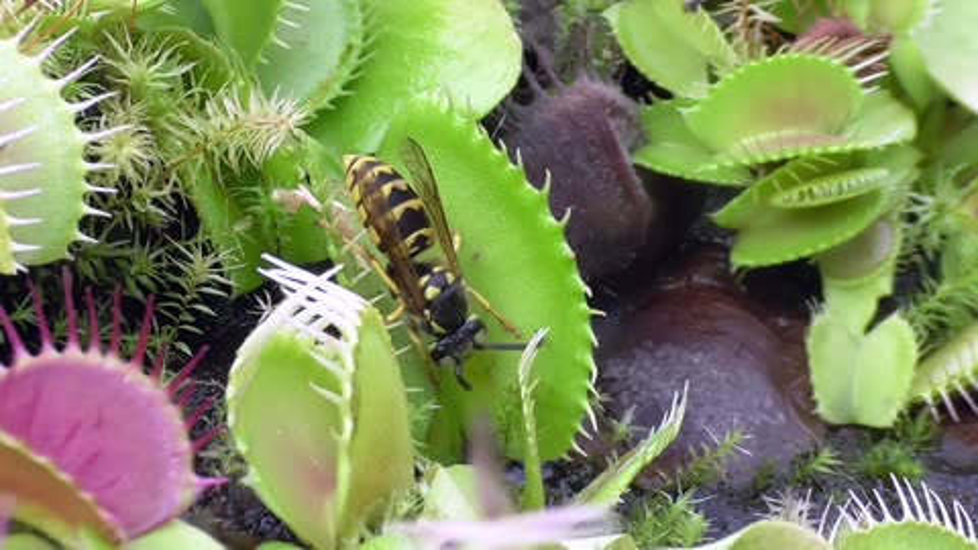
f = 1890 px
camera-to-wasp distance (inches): 4.6
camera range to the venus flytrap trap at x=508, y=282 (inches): 4.6
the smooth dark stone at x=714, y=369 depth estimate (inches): 5.2
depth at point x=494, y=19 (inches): 5.2
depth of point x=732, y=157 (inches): 5.3
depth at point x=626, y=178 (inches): 5.3
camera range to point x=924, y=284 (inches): 5.5
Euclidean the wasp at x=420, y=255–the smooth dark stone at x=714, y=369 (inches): 1.0
